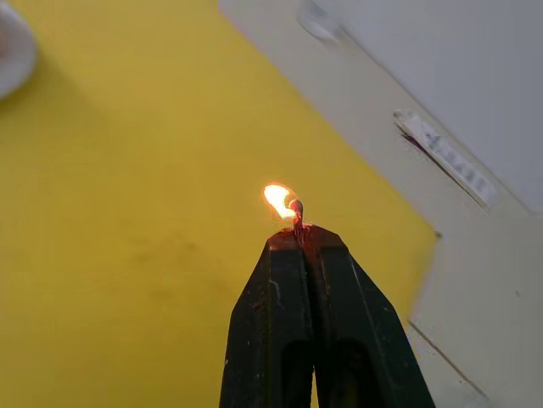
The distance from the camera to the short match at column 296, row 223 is 97 mm.
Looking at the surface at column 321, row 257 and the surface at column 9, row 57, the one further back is the surface at column 9, row 57.
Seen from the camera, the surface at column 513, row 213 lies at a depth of 560 mm.
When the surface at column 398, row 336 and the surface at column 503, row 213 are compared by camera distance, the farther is the surface at column 503, row 213.
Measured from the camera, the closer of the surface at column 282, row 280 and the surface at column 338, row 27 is the surface at column 282, row 280.
